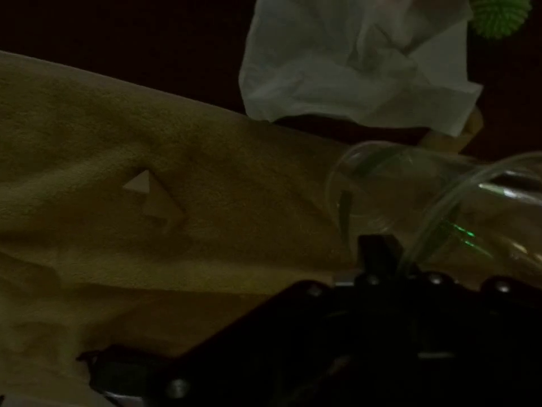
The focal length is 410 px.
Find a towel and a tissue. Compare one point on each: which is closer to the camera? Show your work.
Towel: pixel (84, 237), depth ~ 44.3 cm
Tissue: pixel (361, 74), depth ~ 30.8 cm
Comparison: 30.8 < 44.3
Answer: tissue
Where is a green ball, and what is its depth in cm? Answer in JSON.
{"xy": [498, 16], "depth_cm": 27.0}
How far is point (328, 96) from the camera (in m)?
0.319
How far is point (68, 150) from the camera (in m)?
0.385
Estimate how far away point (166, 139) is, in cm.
37.1
